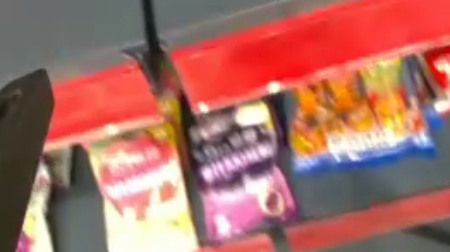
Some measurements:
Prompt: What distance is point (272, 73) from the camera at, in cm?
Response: 31

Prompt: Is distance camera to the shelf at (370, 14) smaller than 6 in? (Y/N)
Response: N

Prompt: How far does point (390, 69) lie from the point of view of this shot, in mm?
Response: 679

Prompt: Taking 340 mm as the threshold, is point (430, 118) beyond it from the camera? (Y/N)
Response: Y

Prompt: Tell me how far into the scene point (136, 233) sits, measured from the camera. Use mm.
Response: 698

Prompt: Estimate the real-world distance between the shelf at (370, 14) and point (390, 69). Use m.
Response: 0.41

